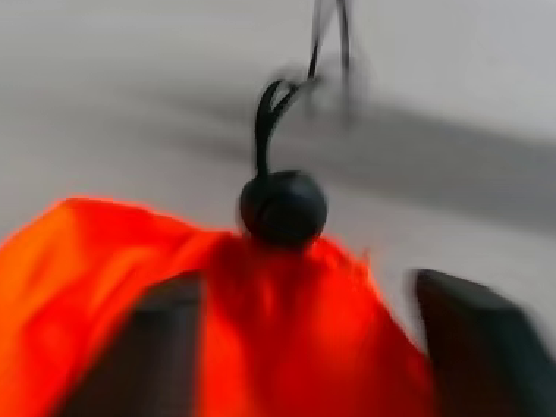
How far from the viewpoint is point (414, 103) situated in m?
0.268

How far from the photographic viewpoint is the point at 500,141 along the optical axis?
25.5 cm

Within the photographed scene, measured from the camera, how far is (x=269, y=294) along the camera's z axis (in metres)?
0.121

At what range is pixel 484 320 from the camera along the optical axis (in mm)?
79

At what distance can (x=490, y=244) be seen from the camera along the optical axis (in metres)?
0.197
